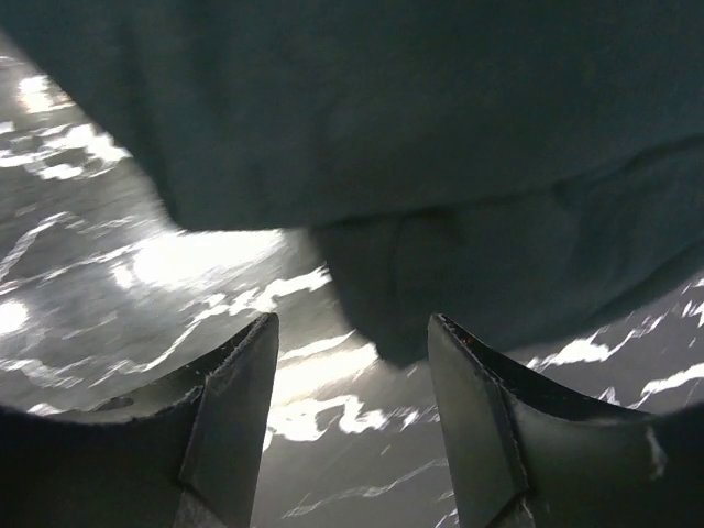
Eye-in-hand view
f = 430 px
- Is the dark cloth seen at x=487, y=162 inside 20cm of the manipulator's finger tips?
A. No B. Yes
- B. Yes
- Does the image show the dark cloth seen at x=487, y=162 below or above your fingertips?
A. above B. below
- A. above
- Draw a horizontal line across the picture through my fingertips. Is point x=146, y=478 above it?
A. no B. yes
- A. no
